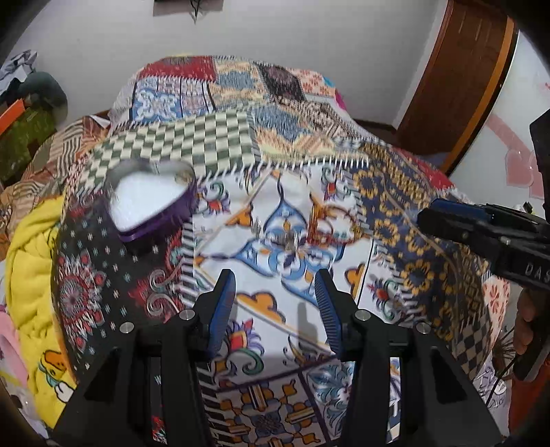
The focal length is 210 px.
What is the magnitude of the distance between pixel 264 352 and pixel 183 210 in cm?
13.8

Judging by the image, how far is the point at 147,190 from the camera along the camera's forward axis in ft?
0.590

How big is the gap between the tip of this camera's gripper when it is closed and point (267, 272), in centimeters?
4.2

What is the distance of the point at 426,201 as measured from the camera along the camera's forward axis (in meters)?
0.233

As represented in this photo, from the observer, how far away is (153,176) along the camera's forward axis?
193 millimetres

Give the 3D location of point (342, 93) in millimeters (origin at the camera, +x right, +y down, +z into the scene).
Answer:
(573, -1098, 1502)

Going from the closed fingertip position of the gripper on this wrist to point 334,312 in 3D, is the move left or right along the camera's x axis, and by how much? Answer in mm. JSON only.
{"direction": "right", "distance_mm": 25}

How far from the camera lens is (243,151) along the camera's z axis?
23.1 cm

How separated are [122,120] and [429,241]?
592mm

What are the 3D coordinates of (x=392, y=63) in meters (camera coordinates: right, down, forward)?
(1.046, -1.416, 1.278)

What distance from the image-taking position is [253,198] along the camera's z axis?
0.219 m

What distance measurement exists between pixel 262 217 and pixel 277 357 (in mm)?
131

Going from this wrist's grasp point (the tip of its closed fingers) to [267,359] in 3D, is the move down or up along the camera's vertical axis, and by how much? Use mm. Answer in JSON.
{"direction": "down", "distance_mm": 61}

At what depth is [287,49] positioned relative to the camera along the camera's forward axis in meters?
1.079

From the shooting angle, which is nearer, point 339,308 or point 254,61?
point 339,308

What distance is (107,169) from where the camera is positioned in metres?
0.192

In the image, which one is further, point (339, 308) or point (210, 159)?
point (210, 159)

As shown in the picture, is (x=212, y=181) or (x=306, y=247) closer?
(x=306, y=247)

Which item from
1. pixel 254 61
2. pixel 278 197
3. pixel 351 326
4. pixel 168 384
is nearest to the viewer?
pixel 168 384

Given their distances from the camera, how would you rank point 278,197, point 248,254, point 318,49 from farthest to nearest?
point 318,49 > point 278,197 > point 248,254

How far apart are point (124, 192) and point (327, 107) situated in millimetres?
650

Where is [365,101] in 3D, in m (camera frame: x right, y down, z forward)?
(0.846, -1.122, 1.625)

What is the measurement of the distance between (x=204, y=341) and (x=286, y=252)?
0.419 feet

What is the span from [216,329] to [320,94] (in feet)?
2.520

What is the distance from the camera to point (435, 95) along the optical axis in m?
1.255

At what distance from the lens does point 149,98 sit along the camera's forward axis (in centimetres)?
36.8

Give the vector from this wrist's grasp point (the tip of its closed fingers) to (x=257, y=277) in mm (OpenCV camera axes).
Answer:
(-14, 11, 36)
